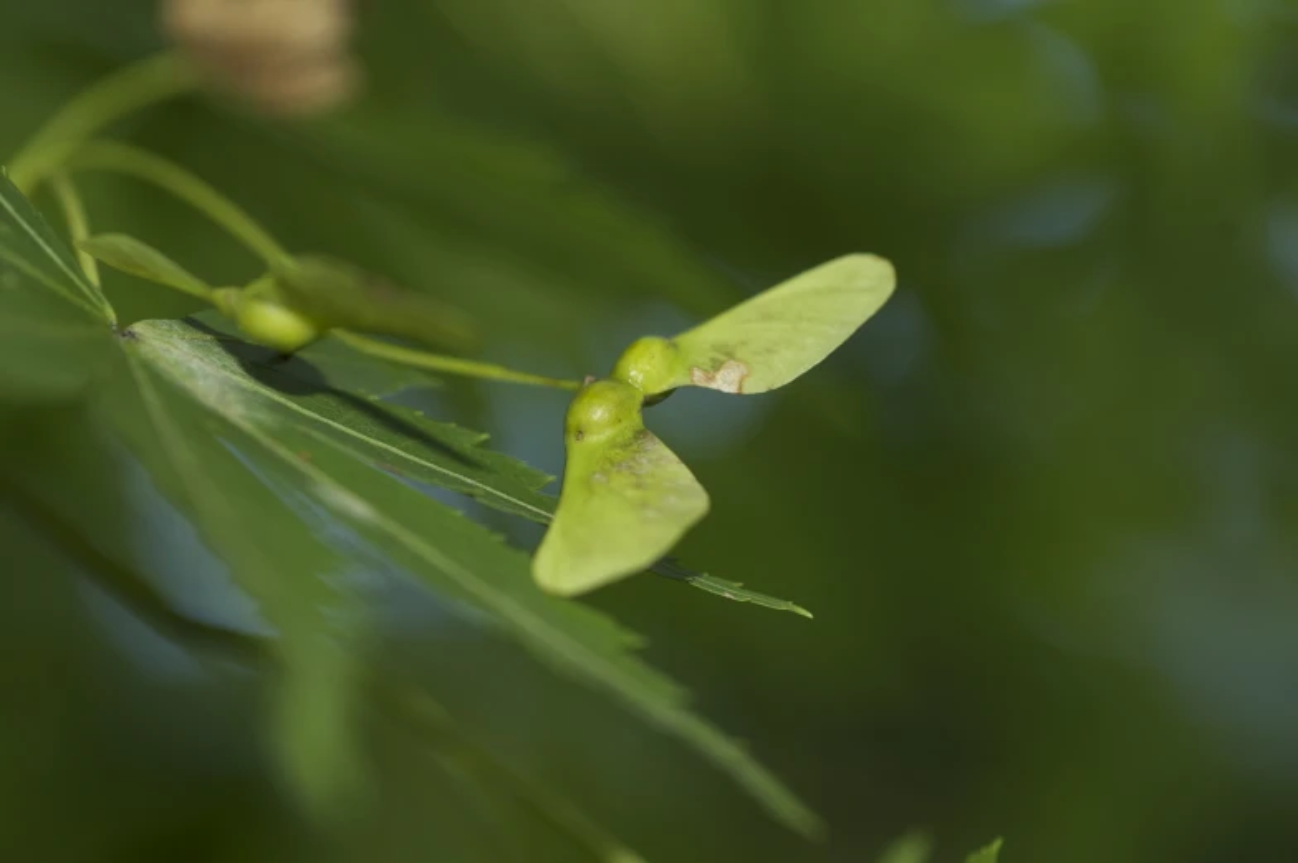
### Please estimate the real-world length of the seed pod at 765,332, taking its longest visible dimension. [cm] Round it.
2 cm.

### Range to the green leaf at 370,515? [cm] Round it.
11 cm.

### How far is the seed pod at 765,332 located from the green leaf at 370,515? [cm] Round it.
3 cm.

